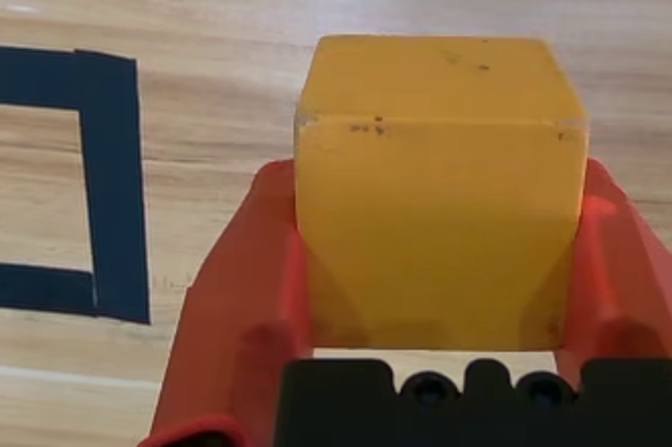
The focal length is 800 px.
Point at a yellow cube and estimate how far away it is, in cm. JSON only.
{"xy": [440, 146], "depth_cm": 11.1}
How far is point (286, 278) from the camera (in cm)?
10.8
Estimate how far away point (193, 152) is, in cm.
26.0
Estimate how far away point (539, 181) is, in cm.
11.3
